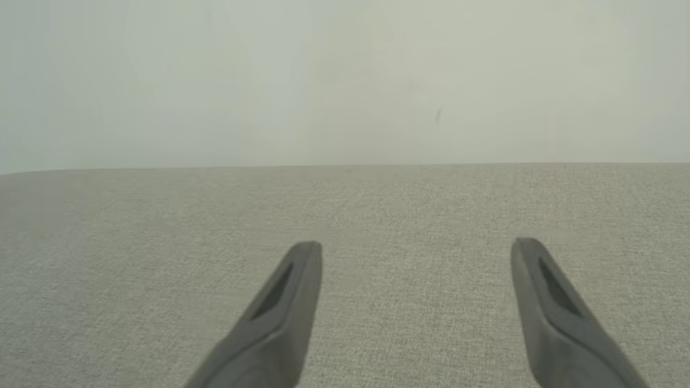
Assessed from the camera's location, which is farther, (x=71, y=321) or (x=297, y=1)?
(x=297, y=1)

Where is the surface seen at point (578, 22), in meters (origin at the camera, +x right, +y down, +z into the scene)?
(0.248, -0.184, 0.482)

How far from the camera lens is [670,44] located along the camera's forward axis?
1.493 ft

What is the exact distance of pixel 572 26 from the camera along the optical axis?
48.6 centimetres

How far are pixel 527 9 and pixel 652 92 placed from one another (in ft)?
0.546

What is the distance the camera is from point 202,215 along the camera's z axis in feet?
1.294

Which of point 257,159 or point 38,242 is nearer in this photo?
point 38,242

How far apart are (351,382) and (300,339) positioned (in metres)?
0.135

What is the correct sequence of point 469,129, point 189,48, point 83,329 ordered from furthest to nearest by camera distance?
point 189,48 → point 469,129 → point 83,329

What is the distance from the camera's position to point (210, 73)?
0.660 m

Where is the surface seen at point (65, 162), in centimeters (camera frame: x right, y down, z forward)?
(-41.9, -4.5, 80.8)

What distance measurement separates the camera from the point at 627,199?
308mm

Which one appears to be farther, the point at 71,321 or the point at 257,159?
the point at 257,159

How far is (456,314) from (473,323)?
11 millimetres

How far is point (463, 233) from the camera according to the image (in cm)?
30.2

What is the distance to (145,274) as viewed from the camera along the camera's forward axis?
325mm

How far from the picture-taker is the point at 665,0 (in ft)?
1.456

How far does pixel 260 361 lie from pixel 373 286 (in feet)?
0.632

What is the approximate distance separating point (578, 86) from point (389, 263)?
0.362 m

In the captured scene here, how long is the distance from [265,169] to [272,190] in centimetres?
7.1

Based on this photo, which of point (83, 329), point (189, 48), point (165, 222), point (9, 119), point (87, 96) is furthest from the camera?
point (9, 119)

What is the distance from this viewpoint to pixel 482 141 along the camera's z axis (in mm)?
569

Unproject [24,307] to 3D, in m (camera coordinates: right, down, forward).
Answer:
(-0.195, 0.071, 0.319)
